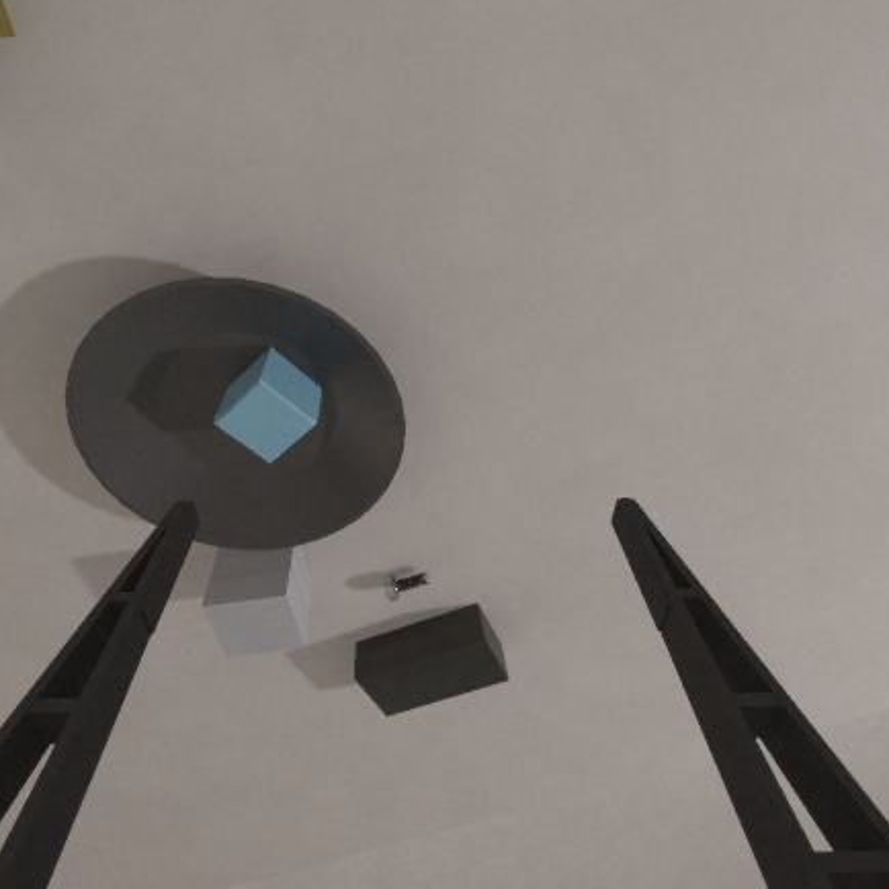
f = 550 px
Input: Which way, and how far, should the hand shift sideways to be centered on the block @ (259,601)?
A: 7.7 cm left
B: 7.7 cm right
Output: A
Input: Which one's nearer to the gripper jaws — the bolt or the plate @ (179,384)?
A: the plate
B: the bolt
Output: A
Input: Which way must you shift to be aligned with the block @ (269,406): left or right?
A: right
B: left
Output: B
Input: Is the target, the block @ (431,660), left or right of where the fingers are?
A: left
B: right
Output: B
